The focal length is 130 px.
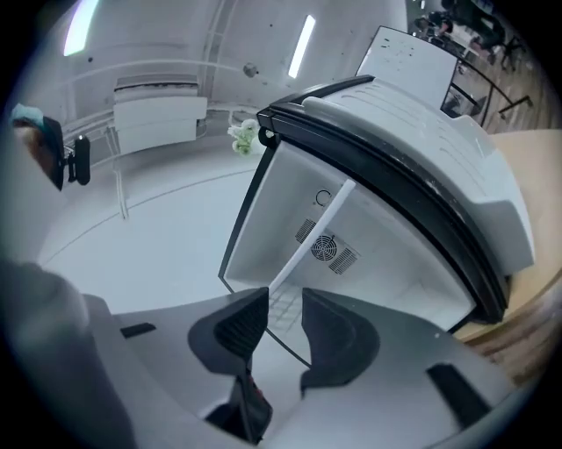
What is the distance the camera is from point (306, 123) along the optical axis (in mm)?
122

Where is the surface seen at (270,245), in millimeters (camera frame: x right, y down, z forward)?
(-37, 68, 407)

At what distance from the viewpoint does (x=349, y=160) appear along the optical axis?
0.115 m

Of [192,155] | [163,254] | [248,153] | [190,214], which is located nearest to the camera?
[248,153]

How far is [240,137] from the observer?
0.406 m

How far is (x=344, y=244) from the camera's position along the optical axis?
345 millimetres

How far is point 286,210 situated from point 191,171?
1.342 metres

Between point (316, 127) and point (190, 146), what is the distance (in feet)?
7.338

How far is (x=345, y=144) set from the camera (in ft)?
0.351

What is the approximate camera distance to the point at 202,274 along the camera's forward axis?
589 mm

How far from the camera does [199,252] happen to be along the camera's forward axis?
0.658m

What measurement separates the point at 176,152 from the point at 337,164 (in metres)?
2.193

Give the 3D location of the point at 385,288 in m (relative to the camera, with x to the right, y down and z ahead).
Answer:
(0.289, 0.184, 0.299)

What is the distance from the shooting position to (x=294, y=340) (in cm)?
30.1

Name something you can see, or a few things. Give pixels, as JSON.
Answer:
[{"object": "shelf", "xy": [307, 249]}]

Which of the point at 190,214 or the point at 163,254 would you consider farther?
the point at 190,214

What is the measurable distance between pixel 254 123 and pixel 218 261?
0.668 m

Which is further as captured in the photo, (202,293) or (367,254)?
(202,293)
